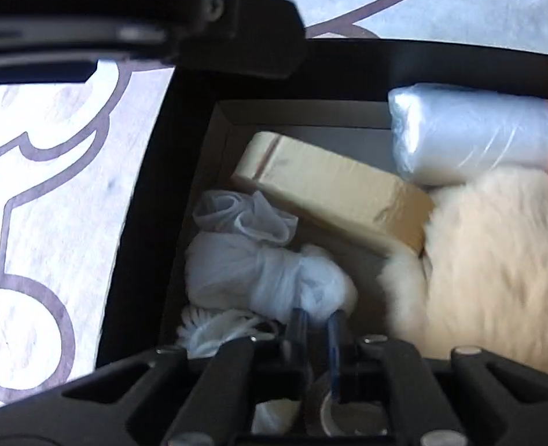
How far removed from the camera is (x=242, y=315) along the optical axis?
153 millimetres

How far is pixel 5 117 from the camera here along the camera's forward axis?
0.326 m

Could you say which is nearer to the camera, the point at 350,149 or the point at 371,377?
the point at 371,377

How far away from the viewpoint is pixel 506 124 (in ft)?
0.501

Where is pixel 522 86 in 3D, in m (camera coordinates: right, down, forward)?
(0.107, -0.060, 0.159)

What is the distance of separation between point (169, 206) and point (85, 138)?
5.42 inches

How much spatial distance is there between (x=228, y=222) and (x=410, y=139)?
0.081 metres

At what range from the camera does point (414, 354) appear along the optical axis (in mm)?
87

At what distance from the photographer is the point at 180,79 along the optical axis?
7.27 inches

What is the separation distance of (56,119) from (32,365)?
18.2 centimetres

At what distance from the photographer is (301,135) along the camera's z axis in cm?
23.0

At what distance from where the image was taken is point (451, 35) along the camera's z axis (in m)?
0.233

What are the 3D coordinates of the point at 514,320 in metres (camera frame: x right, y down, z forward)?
(0.071, 0.030, 0.113)

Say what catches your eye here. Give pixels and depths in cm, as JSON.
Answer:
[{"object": "fluffy cream plush", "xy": [526, 269], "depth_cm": 11.7}, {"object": "smooth rounded wooden block", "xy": [335, 188], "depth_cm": 17.1}]

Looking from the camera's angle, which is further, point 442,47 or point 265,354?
point 442,47

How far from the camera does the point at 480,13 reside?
0.234 metres

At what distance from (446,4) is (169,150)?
0.668ft

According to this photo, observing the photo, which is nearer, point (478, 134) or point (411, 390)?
point (411, 390)
